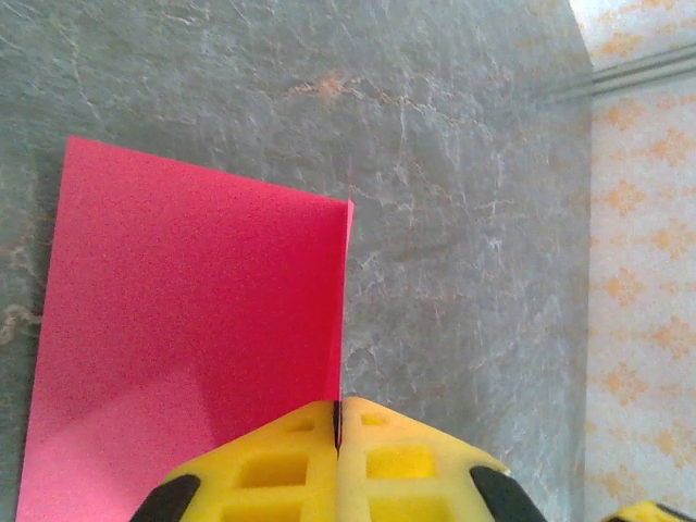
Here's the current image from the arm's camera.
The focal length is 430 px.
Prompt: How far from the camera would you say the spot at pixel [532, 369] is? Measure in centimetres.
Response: 41 cm

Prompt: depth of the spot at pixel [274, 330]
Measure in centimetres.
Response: 14 cm

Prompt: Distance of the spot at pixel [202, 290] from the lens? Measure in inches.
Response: 5 in

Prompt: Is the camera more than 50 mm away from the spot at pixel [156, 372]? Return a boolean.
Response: True

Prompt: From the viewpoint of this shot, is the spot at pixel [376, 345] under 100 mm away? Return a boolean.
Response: False

